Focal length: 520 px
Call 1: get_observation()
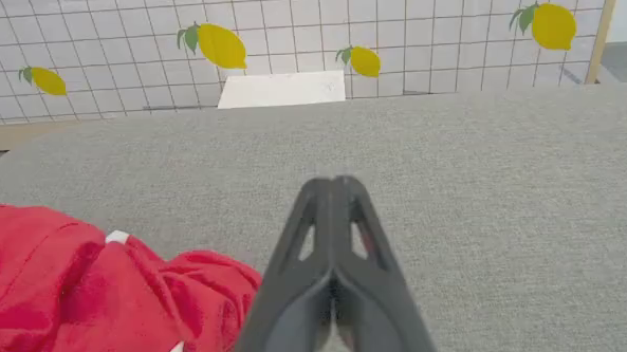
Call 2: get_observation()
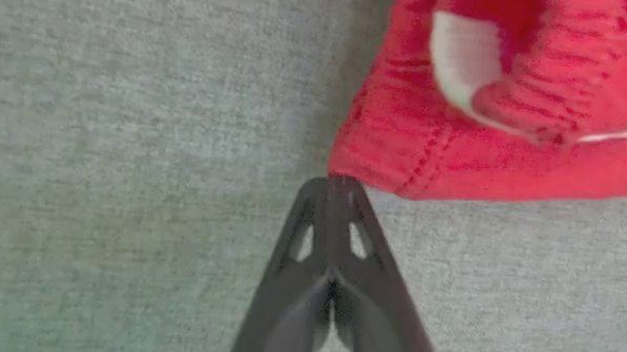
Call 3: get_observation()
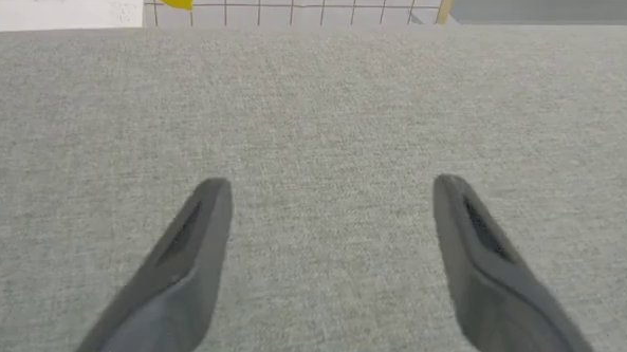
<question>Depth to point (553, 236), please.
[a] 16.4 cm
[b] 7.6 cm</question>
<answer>a</answer>
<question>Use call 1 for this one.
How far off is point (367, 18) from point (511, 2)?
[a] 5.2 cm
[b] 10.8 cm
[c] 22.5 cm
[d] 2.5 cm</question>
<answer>c</answer>
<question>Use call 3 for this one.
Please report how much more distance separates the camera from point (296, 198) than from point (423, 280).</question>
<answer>2.4 cm</answer>
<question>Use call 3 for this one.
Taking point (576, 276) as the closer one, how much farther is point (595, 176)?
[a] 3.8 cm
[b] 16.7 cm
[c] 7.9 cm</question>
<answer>a</answer>
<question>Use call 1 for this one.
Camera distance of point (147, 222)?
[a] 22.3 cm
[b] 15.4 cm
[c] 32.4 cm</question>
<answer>c</answer>
